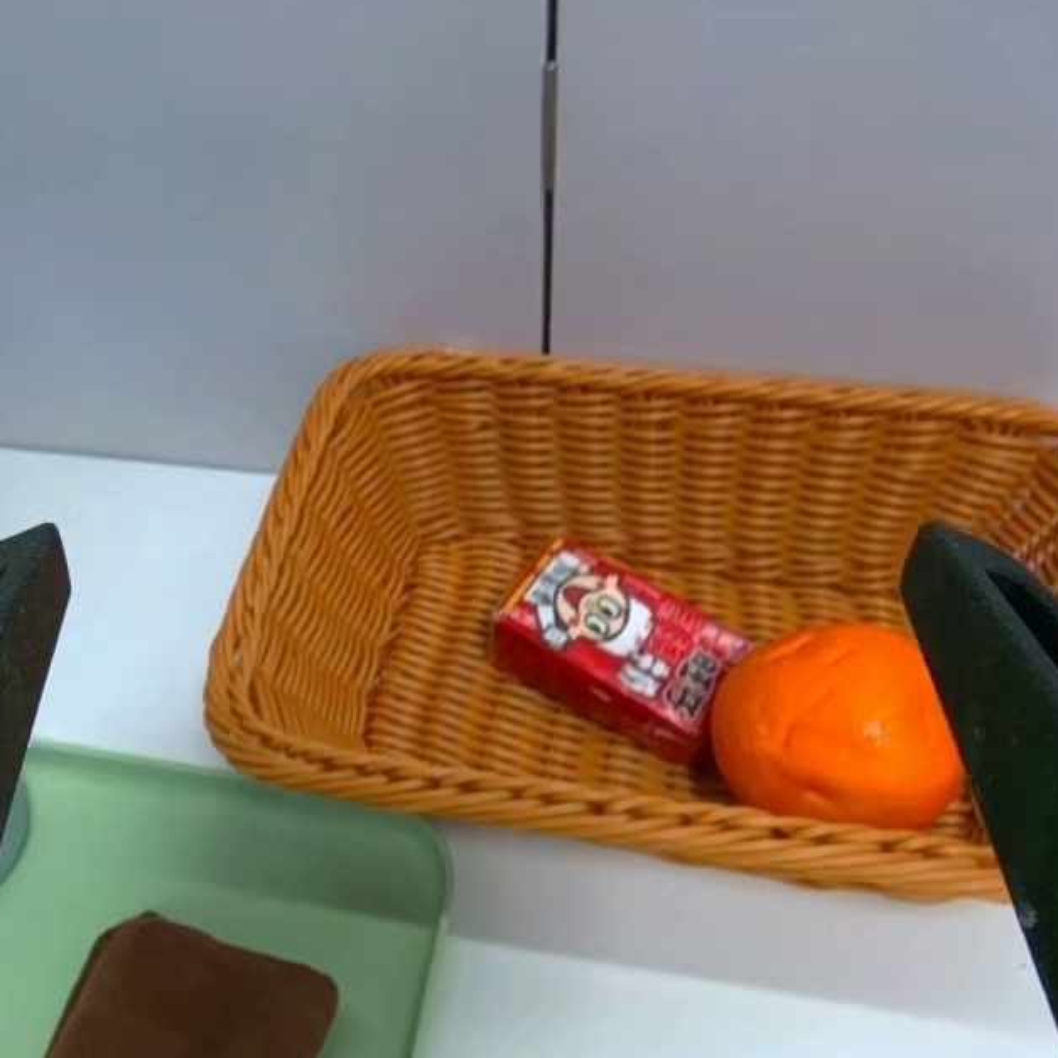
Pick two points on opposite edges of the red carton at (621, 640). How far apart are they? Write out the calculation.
Real size ≈ 5.6 cm
Endpoints: (582, 712), (653, 584)
Size in the image = sqrt((653 - 582)^2 + (712 - 584)^2) = 146 px
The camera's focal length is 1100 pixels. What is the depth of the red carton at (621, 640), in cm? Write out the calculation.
Depth = focal length * real size / size in the image = 1100 * 5.6 / 146 = 42.2 cm
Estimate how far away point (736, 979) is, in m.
0.373
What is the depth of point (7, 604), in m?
0.101
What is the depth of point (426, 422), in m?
0.454
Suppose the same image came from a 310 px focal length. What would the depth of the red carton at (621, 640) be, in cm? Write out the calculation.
Depth = focal length * real size / size in the image = 310 * 5.6 / 146 = 11.9 cm
